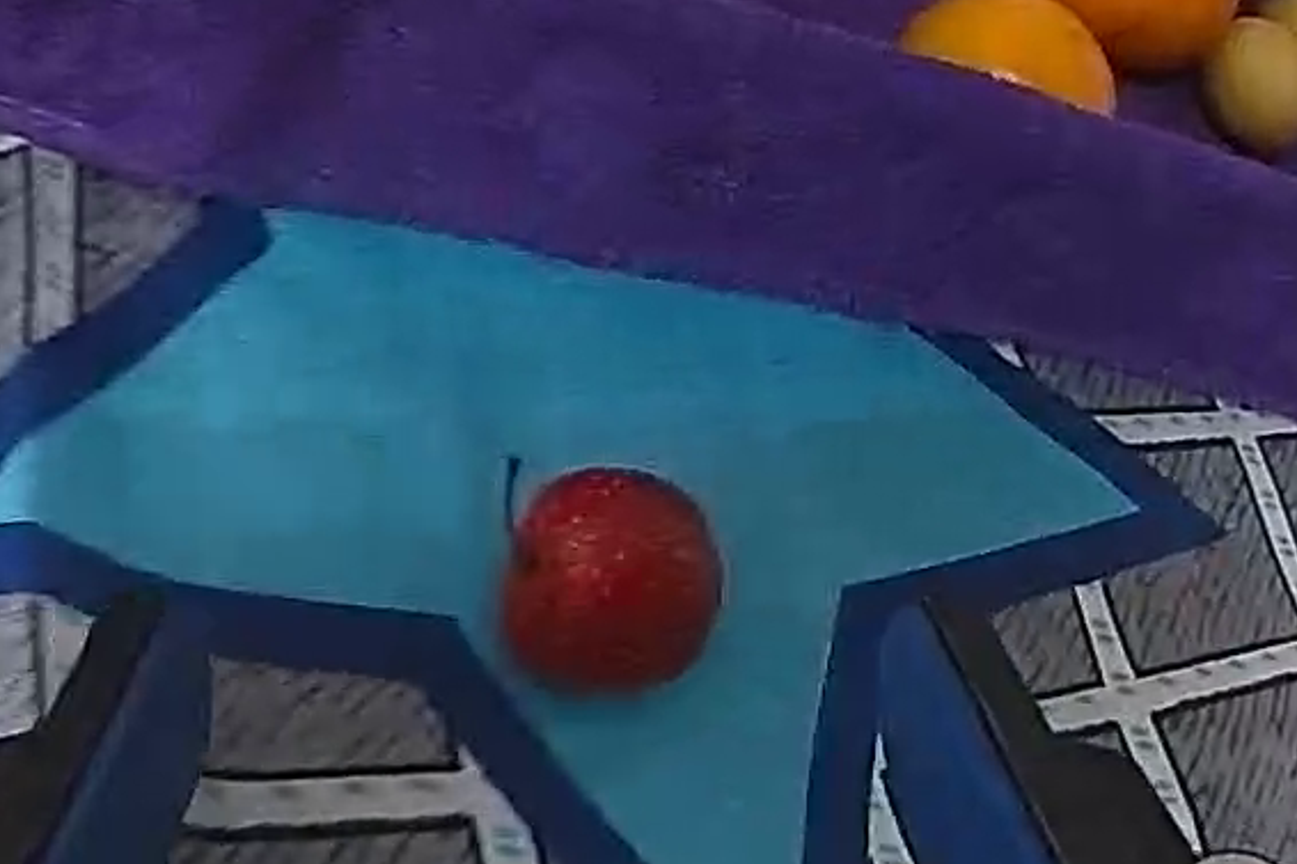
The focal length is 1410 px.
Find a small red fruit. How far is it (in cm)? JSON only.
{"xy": [610, 578], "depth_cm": 13.3}
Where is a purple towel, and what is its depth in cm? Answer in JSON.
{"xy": [684, 131], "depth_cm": 16.1}
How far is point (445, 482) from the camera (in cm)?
15.2
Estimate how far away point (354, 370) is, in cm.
15.6
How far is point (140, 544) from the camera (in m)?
0.134
